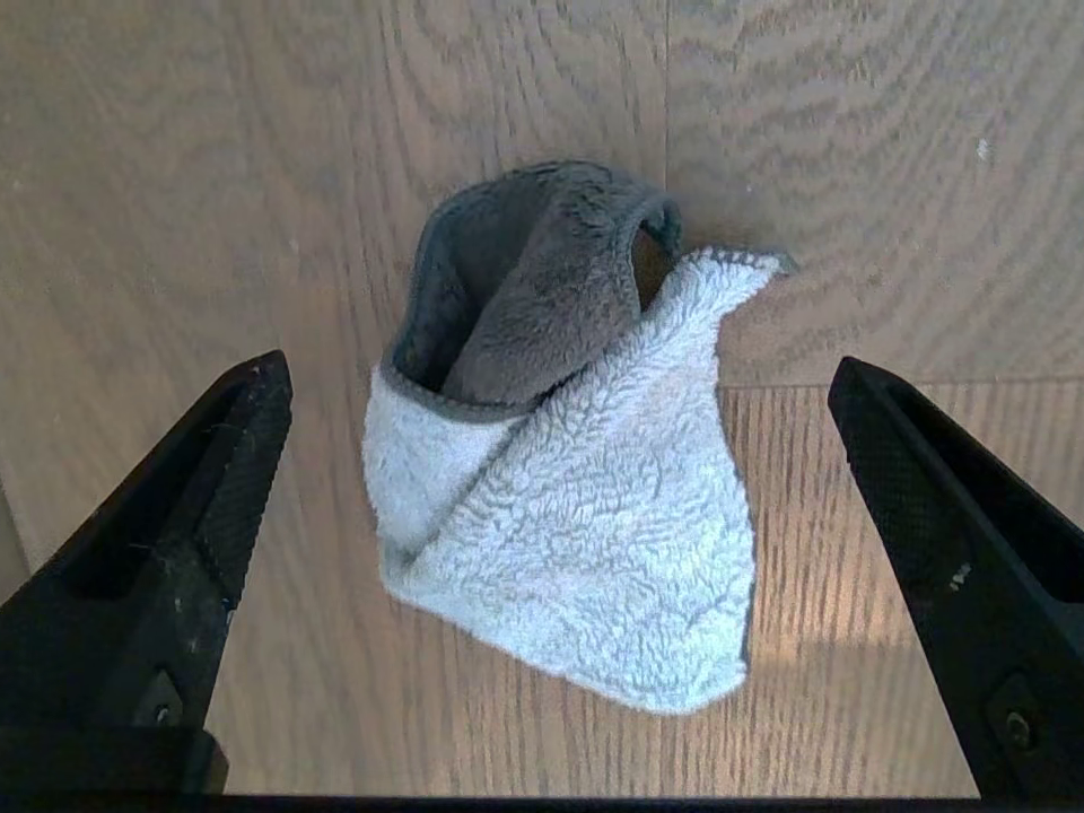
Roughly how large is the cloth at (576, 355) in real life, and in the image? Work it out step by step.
Real size ≈ 14.5 cm
Edges: (542, 669), (597, 164)
Apparent size = sqrt((597 - 542)^2 + (669 - 164)^2) = 508 px
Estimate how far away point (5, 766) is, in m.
0.060
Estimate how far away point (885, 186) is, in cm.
19.8
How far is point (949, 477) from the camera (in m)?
0.088
